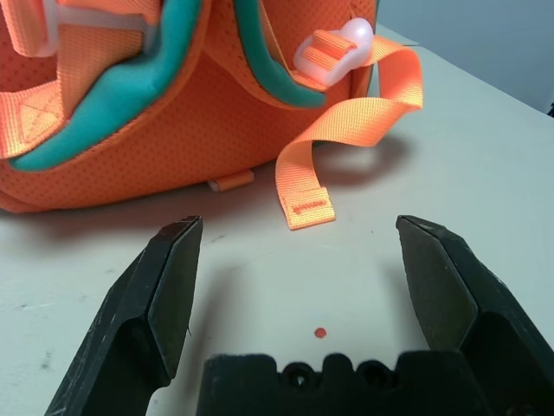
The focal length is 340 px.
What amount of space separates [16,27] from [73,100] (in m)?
0.03

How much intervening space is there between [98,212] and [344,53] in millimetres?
157

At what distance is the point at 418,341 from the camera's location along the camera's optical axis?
0.418 ft

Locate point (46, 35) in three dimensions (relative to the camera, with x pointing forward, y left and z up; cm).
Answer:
(10.5, 7.0, 5.4)

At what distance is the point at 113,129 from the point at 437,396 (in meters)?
0.13

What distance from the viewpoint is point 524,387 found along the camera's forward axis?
2.68 inches

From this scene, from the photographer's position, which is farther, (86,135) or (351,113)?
(351,113)

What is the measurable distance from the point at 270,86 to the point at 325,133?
47 millimetres

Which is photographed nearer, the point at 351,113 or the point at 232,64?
the point at 232,64

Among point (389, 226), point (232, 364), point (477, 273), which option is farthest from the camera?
point (389, 226)

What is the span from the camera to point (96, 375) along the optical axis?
6.4cm

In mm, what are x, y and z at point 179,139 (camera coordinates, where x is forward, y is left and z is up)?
(170, 46, 34)

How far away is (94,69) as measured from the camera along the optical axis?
11.7cm

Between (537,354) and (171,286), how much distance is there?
84mm

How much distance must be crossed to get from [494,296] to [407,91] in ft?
0.47

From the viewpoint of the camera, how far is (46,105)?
0.13 m

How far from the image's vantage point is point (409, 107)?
18.9 cm

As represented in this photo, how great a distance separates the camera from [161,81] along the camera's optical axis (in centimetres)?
11.6

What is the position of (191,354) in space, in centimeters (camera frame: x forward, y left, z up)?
(12.4, 2.9, -5.4)

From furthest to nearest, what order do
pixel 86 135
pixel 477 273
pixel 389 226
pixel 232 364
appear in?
pixel 389 226, pixel 86 135, pixel 477 273, pixel 232 364

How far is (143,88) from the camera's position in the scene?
0.12 m

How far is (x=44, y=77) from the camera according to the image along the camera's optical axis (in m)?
0.14
